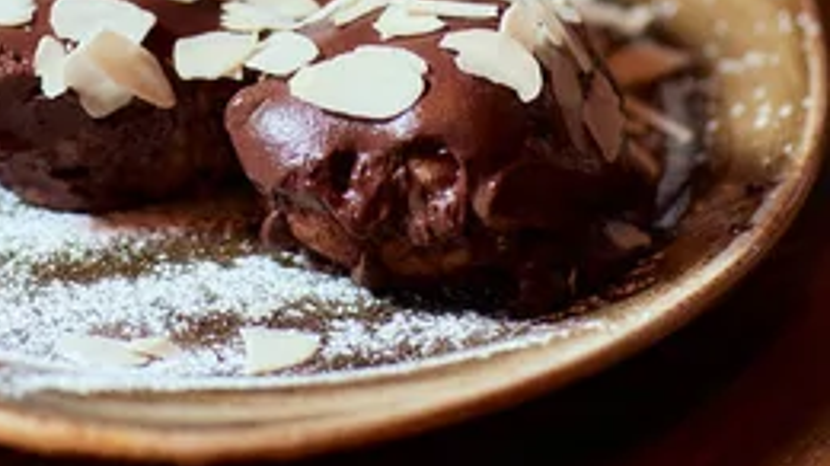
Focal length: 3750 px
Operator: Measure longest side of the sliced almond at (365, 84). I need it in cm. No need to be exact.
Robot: 2 cm
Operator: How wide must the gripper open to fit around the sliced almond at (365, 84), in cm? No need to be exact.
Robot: 1 cm
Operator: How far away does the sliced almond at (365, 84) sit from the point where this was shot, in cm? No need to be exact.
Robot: 60 cm
